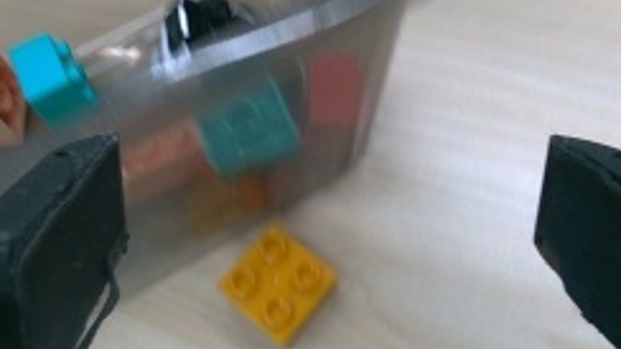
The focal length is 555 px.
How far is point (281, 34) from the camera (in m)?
0.111
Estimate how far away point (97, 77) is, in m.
0.274
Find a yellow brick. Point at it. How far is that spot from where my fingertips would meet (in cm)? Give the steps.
Where the fingertips would meet: pixel (325, 159), depth: about 11.2 cm
Yellow brick: pixel (278, 281), depth: about 19.8 cm
Forward = object depth - fingertip depth = 19.8 - 11.2 = 8.6 cm
Right of the fingertips: about -1.0 cm
Down from the fingertips: about 4.9 cm
Straight-line distance = sqrt(forward^2 + right^2 + down^2) = sqrt(8.6^2 + (-1.0)^2 + 4.9^2) = 9.9 cm
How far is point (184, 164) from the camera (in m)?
0.155
